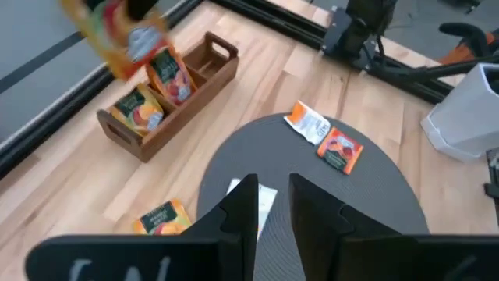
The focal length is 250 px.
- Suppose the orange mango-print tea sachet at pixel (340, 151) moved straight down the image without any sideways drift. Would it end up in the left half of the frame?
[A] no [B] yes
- A
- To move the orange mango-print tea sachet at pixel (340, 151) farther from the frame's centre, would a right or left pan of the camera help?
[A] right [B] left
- B
